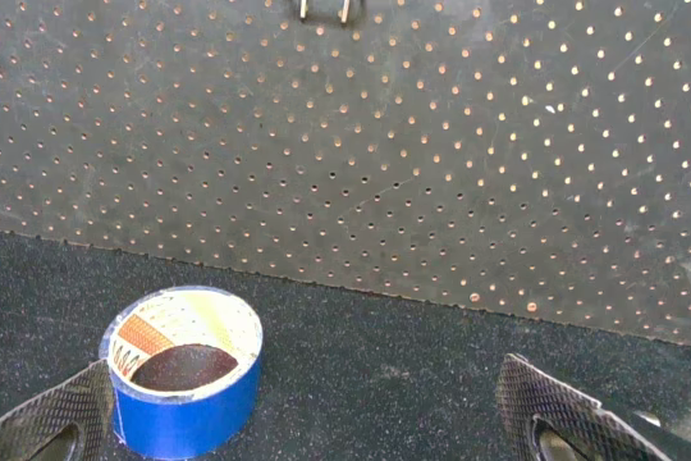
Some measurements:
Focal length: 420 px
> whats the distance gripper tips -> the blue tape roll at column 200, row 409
I'd put it at 5.5 inches.
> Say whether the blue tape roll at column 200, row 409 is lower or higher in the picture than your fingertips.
In the picture, the blue tape roll at column 200, row 409 appears lower than the fingertips.
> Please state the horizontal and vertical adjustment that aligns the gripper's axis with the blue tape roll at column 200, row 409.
It's 2.2 inches to the left and 4.1 inches down.
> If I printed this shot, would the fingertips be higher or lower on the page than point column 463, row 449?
In the shot, the fingertips appear higher than point column 463, row 449.
